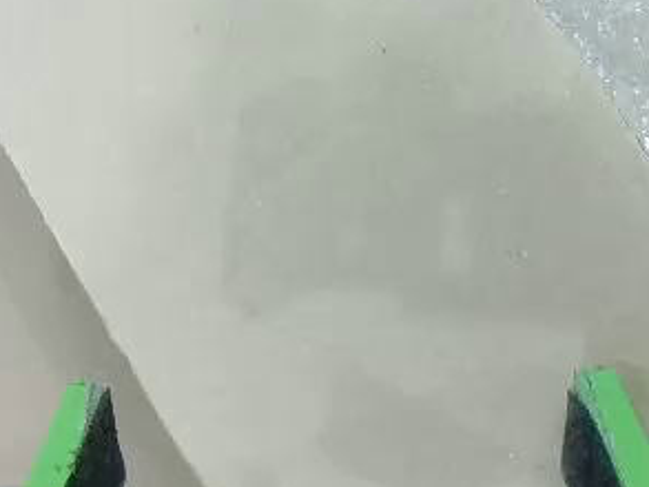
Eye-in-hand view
What depth does the camera see point <271, 40> at (centimeters)? I'd say 16.3 cm.
I want to know how far point <180, 299> is from the camera. Give it in centimeters. 18.5 cm.
How far does the camera sit from point <348, 397> (centimeters)? Point <348, 397> sits about 17.1 cm away.
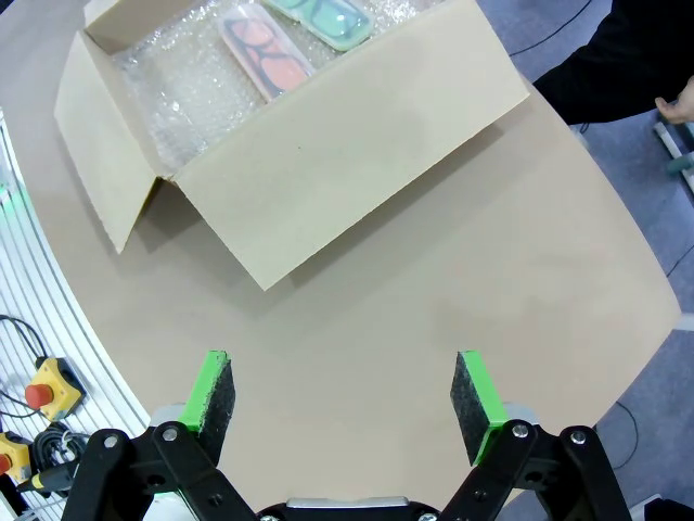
What depth does the camera see point <519, 303> at (centimeters)? I'd say 39.5 cm.
I want to know how far point <471, 194> is from the camera. Give it in centimeters. 40.3 cm.
How far does the camera sit from point <155, 356> (centimeters)? Point <155, 356> sits about 39.5 cm away.
